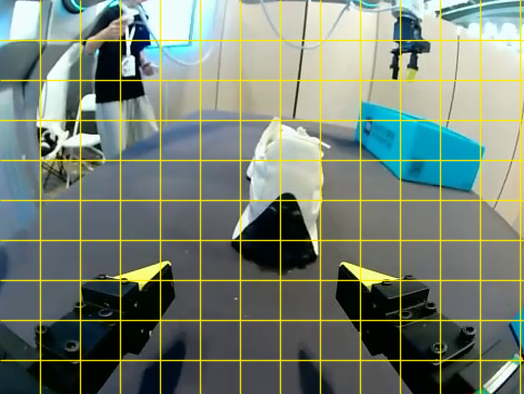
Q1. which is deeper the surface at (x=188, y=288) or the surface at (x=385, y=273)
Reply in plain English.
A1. That's the surface at (x=385, y=273).

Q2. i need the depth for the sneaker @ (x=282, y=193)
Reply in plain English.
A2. Roughly 19.8 centimetres from the viewpoint.

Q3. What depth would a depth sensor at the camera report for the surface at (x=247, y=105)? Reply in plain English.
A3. Roughly 180.1 centimetres.

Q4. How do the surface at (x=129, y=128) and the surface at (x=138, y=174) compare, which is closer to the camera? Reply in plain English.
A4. I'd say the surface at (x=138, y=174).

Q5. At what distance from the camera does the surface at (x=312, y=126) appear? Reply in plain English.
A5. Somewhere near 86.8 centimetres.

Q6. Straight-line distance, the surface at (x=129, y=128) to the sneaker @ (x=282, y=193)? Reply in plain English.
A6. Close to 142.0 centimetres.

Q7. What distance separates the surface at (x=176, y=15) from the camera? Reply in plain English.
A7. Roughly 144.0 centimetres.

